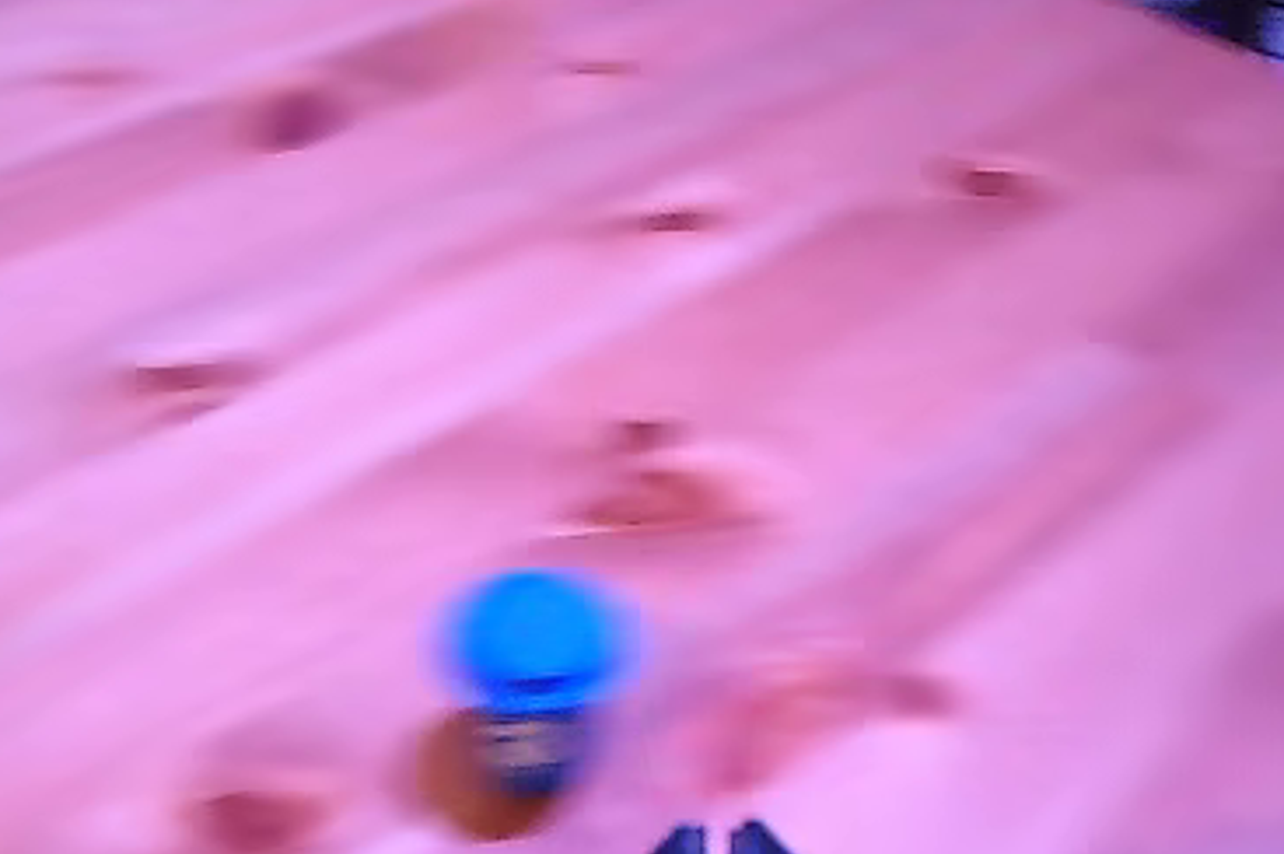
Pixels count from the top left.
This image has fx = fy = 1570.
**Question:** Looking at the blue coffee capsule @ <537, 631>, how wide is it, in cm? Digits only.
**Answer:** 2.8

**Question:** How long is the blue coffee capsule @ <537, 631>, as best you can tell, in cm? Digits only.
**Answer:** 4.8

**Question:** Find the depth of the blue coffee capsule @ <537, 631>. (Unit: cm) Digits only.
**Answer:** 31.4

